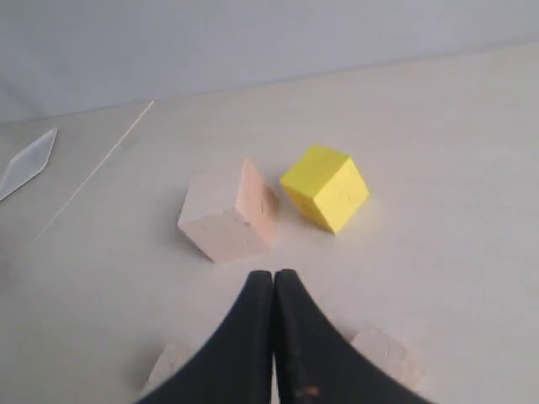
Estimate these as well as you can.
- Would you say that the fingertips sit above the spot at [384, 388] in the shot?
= yes
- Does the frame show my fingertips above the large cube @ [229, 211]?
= no
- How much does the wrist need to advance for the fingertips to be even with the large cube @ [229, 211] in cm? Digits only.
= 30.3
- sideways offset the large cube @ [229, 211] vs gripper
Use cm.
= left by 3.9
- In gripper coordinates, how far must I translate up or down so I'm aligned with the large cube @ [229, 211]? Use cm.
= down by 10.5
